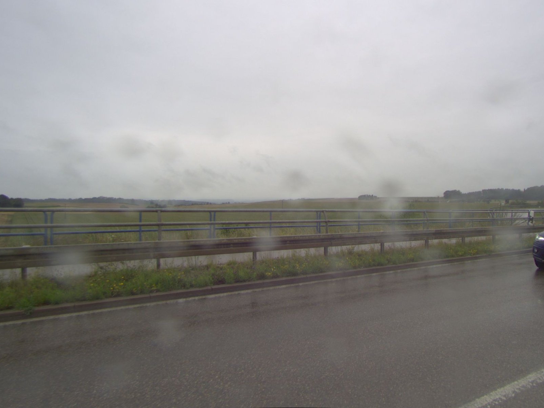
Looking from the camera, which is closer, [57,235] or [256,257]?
[256,257]

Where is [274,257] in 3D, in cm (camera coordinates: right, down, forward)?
(7, 119, 781)

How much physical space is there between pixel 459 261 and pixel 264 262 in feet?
19.5

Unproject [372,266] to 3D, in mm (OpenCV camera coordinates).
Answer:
(2416, 1436, 7906)

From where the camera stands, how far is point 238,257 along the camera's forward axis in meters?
7.52

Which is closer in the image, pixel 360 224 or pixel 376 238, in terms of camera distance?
pixel 376 238

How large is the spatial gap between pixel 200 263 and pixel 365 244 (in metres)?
4.56

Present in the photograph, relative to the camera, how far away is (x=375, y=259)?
8.15m

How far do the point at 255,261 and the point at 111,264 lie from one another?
2.82 metres

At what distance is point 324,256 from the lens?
26.6ft

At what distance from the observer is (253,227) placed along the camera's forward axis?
11738mm

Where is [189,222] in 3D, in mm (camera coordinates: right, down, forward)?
(-1614, 344, 6748)

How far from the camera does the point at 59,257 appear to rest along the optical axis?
542 cm

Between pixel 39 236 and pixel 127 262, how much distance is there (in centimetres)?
343

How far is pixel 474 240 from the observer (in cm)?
1178

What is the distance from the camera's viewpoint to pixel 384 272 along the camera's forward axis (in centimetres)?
805

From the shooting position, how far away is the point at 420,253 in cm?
912

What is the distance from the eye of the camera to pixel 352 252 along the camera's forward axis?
872cm

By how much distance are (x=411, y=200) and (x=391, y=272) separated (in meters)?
18.9

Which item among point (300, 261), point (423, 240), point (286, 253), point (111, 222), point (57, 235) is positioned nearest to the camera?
point (111, 222)

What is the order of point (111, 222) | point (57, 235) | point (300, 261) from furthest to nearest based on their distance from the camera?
point (57, 235), point (300, 261), point (111, 222)

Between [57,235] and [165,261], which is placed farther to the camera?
[57,235]

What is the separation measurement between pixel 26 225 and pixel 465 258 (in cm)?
1030
